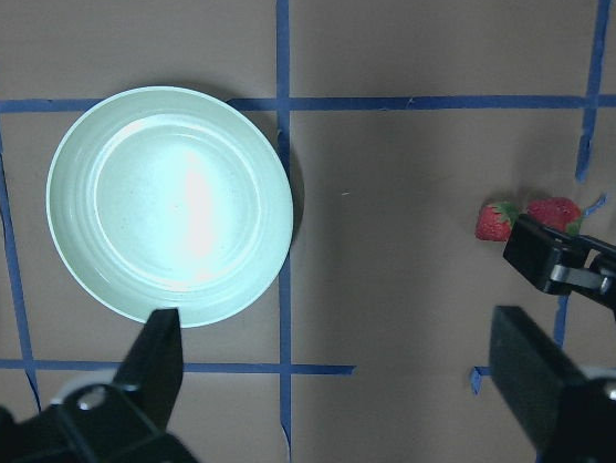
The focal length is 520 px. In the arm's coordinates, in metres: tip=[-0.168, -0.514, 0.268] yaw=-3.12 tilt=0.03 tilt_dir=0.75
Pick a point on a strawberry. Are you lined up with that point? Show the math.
Strawberry: pixel (496, 218)
Going straight down, the gripper lands at: (326, 169)
Gap right in the image ≈ 0.130 m
Gap up in the image ≈ -0.035 m
Image right, in the arm's axes = (cos(yaw), sin(yaw)) = (cos(-3.12), sin(-3.12)) = (-1.000, -0.022)
Image up, in the arm's axes = (-sin(yaw), cos(yaw)) = (0.022, -1.000)
Move = gap right × image right + gap up × image up = 0.130 × (-1.000, -0.022) + (-0.035) × (0.022, -1.000) = (-0.131, 0.032) m
Goal = tip + move = (-0.168, -0.514) + (-0.131, 0.032) = (-0.299, -0.482) m
Distance to move = √((-0.131)² + 0.032²) = 0.135 m
Lined up (within 0.02 m)? 0.135 ≥ 0.02, so no
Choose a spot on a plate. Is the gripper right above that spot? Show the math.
Plate: pixel (169, 208)
Going straight down, the gripper lands at: (326, 169)
Gap right in the image ≈ -0.129 m
Gap up in the image ≈ -0.030 m
Image right, in the arm's axes = (cos(yaw), sin(yaw)) = (cos(-3.12), sin(-3.12)) = (-1.000, -0.022)
Image up, in the arm's axes = (-sin(yaw), cos(yaw)) = (0.022, -1.000)
Move = gap right × image right + gap up × image up = -0.129 × (-1.000, -0.022) + (-0.030) × (0.022, -1.000) = (0.128, 0.033) m
Goal = tip + move = (-0.168, -0.514) + (0.128, 0.033) = (-0.040, -0.481) m
Distance to move = √(0.128² + 0.033²) = 0.132 m
Lined up (within 0.02 m)? 0.132 ≥ 0.02, so no
